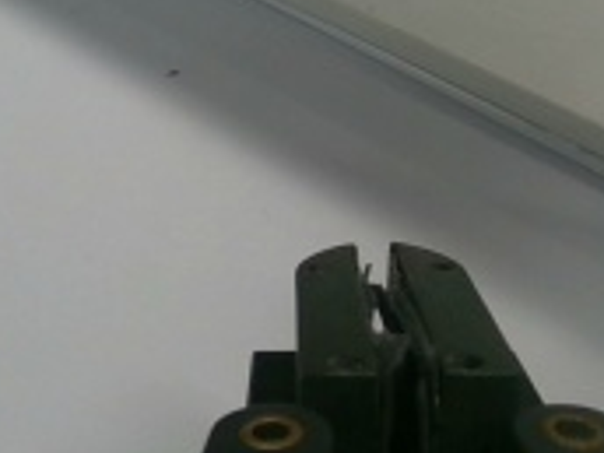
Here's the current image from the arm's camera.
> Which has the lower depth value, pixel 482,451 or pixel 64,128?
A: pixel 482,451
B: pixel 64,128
A
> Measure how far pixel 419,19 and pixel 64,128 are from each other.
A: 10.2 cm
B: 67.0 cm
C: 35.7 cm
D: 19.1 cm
A
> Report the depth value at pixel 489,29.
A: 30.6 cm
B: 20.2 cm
B
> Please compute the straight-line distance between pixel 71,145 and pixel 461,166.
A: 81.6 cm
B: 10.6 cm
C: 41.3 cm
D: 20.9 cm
B
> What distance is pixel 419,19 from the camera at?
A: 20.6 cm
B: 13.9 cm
A
